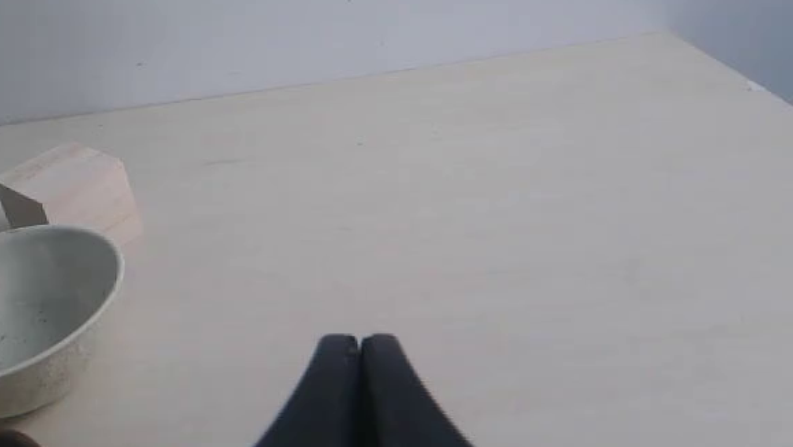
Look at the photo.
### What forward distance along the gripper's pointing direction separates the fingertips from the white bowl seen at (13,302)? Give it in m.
It's 0.255 meters.

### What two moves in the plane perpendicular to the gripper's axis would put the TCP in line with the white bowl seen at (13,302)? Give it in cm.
It's 19.8 centimeters to the left and 12.4 centimeters down.

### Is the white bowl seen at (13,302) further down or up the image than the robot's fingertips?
The white bowl seen at (13,302) is further up in the image.

